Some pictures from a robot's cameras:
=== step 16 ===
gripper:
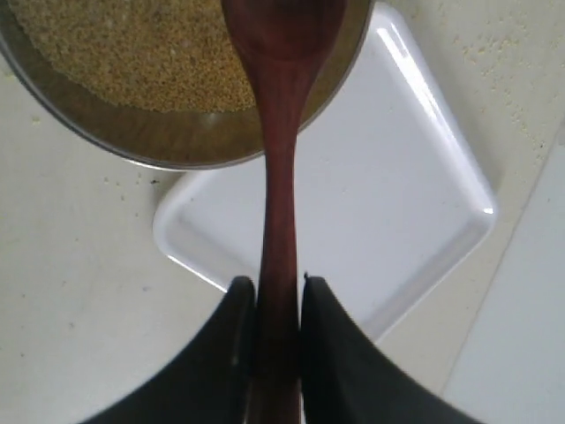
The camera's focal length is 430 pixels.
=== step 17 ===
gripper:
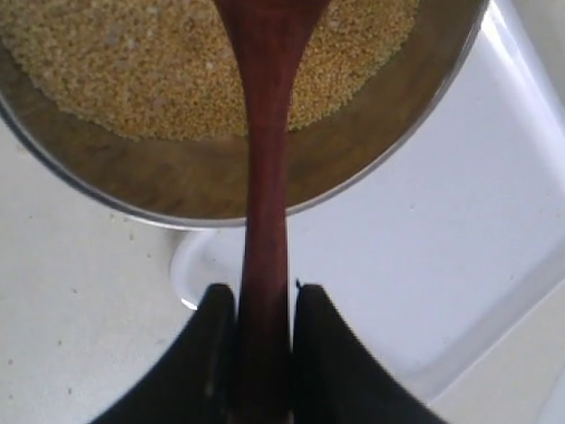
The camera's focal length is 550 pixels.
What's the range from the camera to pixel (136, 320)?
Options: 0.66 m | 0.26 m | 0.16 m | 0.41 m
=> 0.26 m
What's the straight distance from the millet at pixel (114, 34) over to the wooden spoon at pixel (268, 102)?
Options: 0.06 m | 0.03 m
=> 0.06 m
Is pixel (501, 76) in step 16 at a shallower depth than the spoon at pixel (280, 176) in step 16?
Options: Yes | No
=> No
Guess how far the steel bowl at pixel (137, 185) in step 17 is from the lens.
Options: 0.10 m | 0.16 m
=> 0.16 m
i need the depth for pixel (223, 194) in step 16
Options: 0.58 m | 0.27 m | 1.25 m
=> 0.27 m
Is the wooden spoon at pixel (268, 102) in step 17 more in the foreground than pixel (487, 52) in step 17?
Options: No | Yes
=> Yes
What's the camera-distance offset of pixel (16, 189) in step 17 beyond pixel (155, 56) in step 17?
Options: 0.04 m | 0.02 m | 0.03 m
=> 0.04 m
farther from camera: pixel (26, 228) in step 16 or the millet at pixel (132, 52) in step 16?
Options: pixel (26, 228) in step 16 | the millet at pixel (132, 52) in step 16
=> pixel (26, 228) in step 16
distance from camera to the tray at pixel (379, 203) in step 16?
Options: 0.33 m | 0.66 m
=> 0.33 m
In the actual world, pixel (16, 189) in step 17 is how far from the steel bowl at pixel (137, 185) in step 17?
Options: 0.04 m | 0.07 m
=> 0.07 m
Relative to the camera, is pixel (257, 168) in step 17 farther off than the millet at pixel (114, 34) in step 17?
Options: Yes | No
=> No
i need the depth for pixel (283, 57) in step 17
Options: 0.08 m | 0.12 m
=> 0.12 m
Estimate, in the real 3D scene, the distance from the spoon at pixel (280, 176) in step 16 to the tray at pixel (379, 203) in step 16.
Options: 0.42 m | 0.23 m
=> 0.23 m
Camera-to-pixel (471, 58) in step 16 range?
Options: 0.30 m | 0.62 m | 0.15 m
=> 0.30 m
